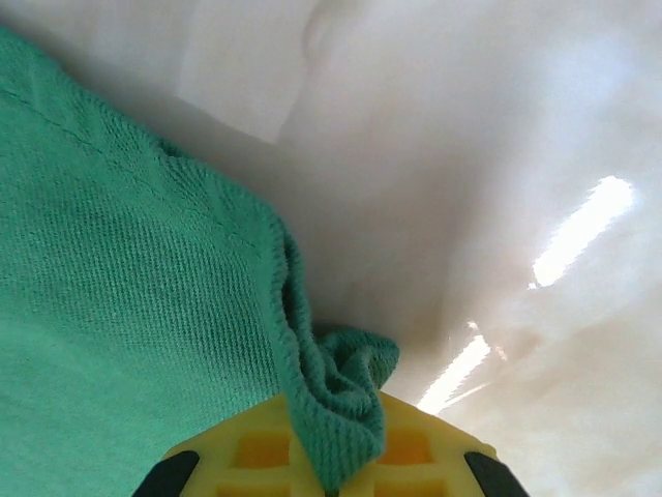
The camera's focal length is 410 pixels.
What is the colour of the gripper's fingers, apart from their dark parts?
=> The gripper's fingers are yellow.
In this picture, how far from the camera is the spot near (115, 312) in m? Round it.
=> Maybe 0.10 m.
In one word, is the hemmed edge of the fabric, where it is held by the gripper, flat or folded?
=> Folded
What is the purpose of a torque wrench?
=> A torque wrench is used to tighten a fastener to a specified torque.
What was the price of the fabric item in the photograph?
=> The photograph cannot show this.
